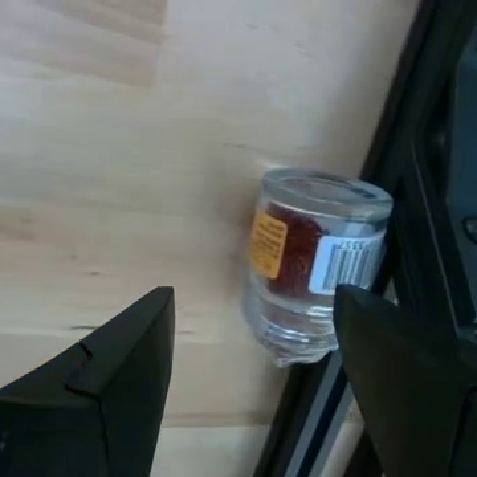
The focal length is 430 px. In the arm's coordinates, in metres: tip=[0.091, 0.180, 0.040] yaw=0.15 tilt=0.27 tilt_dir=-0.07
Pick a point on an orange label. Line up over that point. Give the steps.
Orange label: at (268, 245)
Going straight down, the gripper lands at: (214, 229)
Error right in the image ≈ 0.012 m
Error up in the image ≈ 0.001 m
Image right, in the arm's axes = (cos(yaw), sin(yaw)) = (cos(0.15), sin(0.15)) = (0.989, 0.149)
Image up, in the arm's axes = (-sin(yaw), cos(yaw)) = (-0.149, 0.989)
Move = error right * image right + error up * image up = 0.012 * (0.989, 0.149) + 0.001 * (-0.149, 0.989) = (0.012, 0.003) m
Target = tip + move = (0.091, 0.180) + (0.012, 0.003) = (0.103, 0.183) m
Distance to move = sqrt(0.012^2 + 0.003^2) = 0.012 m
Lined up before the move (within 0.02 m)? 0.012 < 0.02, so yes
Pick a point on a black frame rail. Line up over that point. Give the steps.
Black frame rail: at (452, 199)
Going straight down, the gripper lands at: (214, 229)
Error right in the image ≈ 0.066 m
Error up in the image ≈ 0.017 m
Image right, in the arm's axes = (cos(yaw), sin(yaw)) = (cos(0.15), sin(0.15)) = (0.989, 0.149)
Image up, in the arm's axes = (-sin(yaw), cos(yaw)) = (-0.149, 0.989)
Move = error right * image right + error up * image up = 0.066 * (0.989, 0.149) + 0.017 * (-0.149, 0.989) = (0.063, 0.027) m
Target = tip + move = (0.091, 0.180) + (0.063, 0.027) = (0.154, 0.207) m
Distance to move = sqrt(0.063^2 + 0.027^2) = 0.069 m
Lined up before the move (within 0.02 m)? 0.069 >= 0.02, so no
